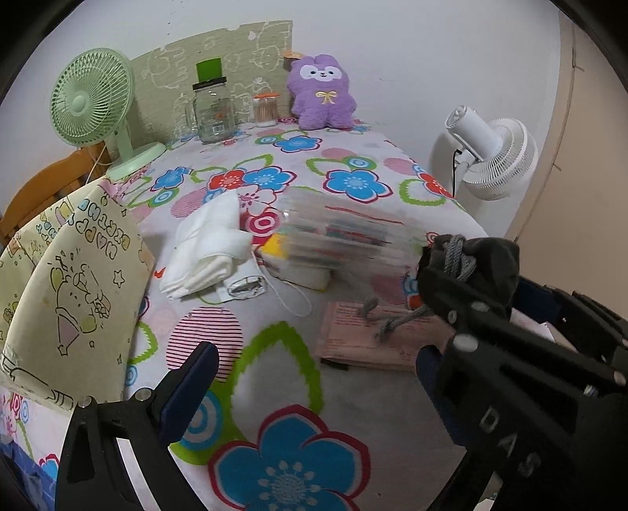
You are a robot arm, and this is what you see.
camera to the folded white cloth seen at (208,252) distance pls
[inches] Just the number.
5.6

How far is the spot at pixel (309,289) from me, looking through this camera in inches? Just the number.
6.8

is the purple plush seen at (320,92) nearer to camera compared to the white fan seen at (495,157)
(Y/N)
Y.

Estimate the distance that separates the pink paper packet seen at (365,342) and the folded white cloth seen at (208,252). [inches] Just the number.
4.4

how much further is the swab jar seen at (265,108) than the pink paper packet seen at (365,342) from the cam
[inches] Just the number.
11.7

